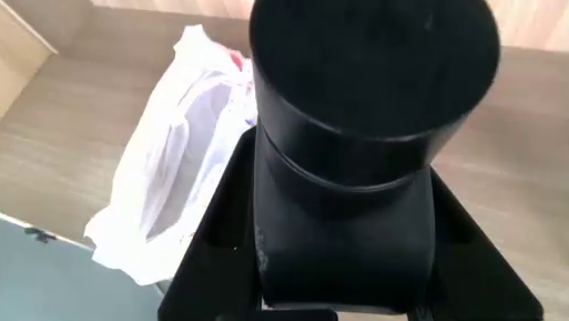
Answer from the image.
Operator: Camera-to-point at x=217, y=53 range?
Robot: 22.8 inches
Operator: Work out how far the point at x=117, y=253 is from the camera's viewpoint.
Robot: 16.1 inches
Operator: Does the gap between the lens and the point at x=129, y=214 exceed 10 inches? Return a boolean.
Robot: True
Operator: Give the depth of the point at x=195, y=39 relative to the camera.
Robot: 22.7 inches
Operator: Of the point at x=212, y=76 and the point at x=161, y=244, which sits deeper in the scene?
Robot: The point at x=212, y=76
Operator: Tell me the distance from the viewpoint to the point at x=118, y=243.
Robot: 16.5 inches
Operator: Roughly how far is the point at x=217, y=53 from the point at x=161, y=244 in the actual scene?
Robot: 12.3 inches
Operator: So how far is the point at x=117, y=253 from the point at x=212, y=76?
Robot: 11.8 inches
